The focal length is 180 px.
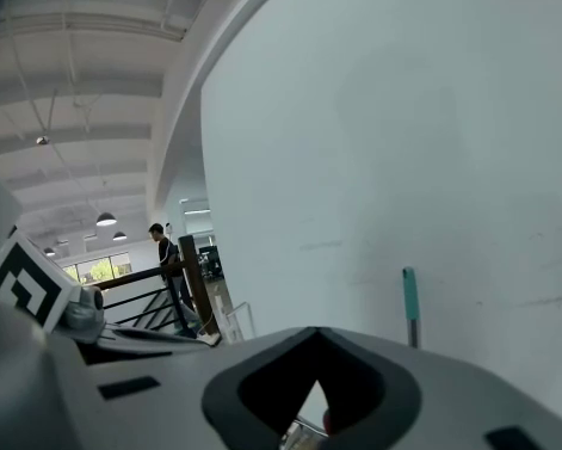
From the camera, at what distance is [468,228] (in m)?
0.194

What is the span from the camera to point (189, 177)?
363.2 cm

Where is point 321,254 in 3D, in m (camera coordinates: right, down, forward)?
(0.101, 0.076, 0.443)

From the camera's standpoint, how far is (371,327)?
35.1 centimetres

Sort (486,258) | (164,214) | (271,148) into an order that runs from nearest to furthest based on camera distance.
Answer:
(486,258)
(271,148)
(164,214)

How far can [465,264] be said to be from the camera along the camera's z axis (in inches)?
7.82

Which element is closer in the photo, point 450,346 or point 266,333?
point 450,346

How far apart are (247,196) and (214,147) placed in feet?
1.267

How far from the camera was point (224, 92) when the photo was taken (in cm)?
73.8

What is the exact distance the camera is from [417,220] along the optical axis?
0.859 ft

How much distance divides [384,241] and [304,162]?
0.273m

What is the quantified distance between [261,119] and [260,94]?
0.315 ft

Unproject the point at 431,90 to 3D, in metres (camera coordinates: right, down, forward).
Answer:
(0.246, -0.245, 0.205)

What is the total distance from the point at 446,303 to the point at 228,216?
2.626ft

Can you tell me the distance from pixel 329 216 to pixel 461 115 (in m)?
0.331

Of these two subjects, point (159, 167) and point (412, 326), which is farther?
point (159, 167)

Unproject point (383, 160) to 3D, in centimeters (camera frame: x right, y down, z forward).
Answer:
(19.0, -12.6, 29.7)

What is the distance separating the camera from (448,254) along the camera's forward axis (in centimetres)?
22.3

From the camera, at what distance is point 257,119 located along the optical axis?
57.2 centimetres

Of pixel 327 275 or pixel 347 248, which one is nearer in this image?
pixel 347 248

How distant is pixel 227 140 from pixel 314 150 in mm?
481

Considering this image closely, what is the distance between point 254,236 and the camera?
2.170 ft

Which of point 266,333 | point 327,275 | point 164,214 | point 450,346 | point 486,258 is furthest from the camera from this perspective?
point 164,214
